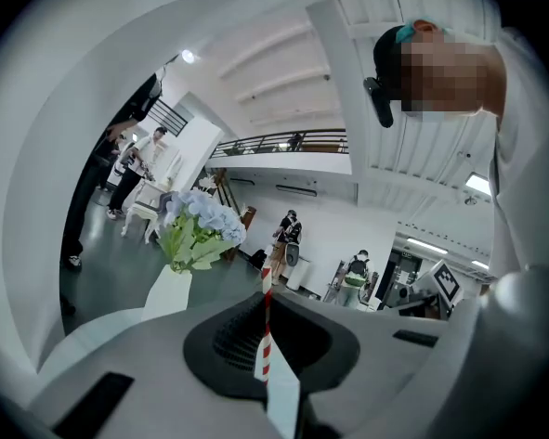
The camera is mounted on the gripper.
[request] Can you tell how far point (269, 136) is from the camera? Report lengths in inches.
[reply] 154.4 inches, roughly.
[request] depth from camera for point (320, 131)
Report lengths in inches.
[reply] Depth: 117.8 inches.
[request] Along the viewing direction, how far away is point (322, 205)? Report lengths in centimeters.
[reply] That's 351.9 centimeters.
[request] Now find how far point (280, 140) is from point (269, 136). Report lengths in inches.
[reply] roughly 13.8 inches
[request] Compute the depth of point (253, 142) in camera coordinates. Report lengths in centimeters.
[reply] Roughly 428.4 centimeters.
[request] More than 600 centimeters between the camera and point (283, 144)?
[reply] No.
